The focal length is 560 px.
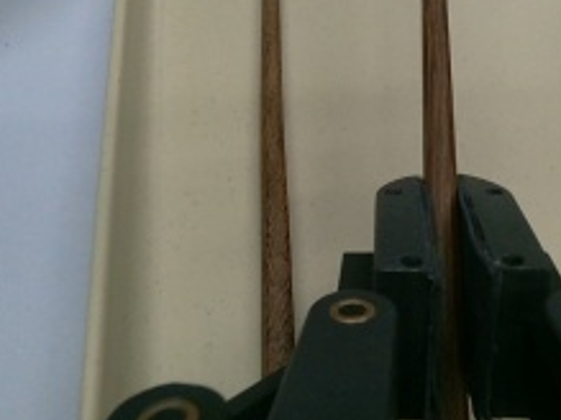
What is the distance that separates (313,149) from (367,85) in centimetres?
2.8

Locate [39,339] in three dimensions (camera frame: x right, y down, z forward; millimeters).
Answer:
(-46, 25, 119)

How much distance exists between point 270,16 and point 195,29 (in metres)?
0.022

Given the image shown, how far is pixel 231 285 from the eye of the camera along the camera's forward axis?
121 millimetres

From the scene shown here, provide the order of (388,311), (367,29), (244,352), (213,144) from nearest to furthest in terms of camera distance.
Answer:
(388,311)
(244,352)
(213,144)
(367,29)

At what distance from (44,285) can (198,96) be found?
0.058 metres

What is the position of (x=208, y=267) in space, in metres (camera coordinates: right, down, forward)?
(-0.015, 0.012, 0.123)

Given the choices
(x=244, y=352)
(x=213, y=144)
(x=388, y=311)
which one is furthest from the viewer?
(x=213, y=144)

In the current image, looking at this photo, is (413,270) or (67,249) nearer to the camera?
(413,270)

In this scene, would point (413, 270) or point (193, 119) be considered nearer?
point (413, 270)

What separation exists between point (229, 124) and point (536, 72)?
0.092 metres

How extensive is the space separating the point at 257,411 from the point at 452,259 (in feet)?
0.130

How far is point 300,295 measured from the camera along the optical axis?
119 mm

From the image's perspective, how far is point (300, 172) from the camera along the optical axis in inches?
5.37

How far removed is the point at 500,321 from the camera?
0.234 ft

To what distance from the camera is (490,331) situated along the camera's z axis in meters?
0.072

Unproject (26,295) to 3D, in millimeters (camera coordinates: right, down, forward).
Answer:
(-50, 17, 124)

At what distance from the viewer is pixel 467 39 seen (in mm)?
163

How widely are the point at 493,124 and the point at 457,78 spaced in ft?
0.062

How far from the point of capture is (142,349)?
11.5cm

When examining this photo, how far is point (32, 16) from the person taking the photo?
6.70 inches

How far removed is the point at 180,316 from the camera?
118mm

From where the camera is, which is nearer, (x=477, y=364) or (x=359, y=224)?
(x=477, y=364)
